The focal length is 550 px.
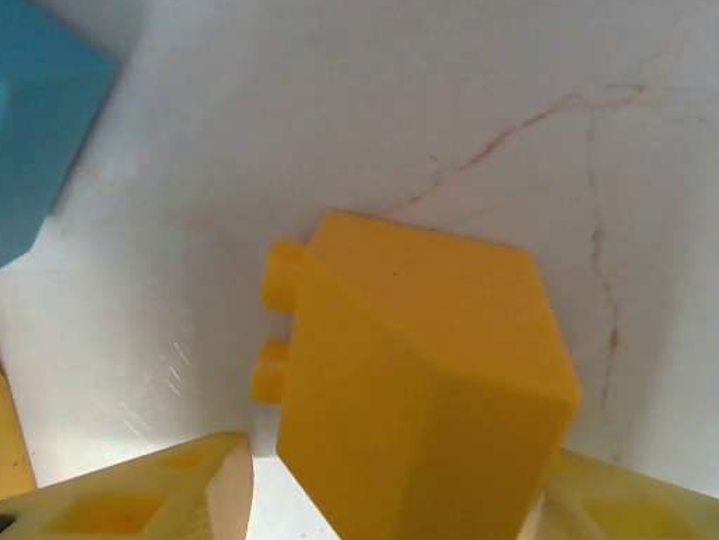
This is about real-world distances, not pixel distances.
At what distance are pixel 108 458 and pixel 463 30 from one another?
96mm

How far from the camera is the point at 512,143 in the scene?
0.228ft

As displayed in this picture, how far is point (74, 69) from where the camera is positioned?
0.198 feet

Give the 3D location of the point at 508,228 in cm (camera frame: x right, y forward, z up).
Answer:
(2.0, 7.4, 0.6)

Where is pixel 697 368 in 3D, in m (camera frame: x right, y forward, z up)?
(0.050, 0.080, -0.015)

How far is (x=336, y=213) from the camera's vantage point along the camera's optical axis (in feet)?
0.25

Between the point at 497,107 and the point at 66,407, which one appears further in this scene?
the point at 66,407

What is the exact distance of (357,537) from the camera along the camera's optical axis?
6.8 cm

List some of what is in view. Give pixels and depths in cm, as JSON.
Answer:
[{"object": "yellow-orange brick", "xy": [413, 418], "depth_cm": 5.7}]

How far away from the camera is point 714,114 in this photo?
6.5 cm

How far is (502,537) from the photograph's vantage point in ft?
0.20

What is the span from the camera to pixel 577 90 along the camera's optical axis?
0.07m

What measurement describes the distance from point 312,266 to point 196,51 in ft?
0.10

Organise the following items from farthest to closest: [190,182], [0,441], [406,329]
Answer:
[0,441] → [190,182] → [406,329]

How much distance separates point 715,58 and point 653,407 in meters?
0.05

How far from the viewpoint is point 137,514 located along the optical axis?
0.07 meters

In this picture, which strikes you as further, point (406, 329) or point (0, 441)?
point (0, 441)

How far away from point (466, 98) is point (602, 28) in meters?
0.02
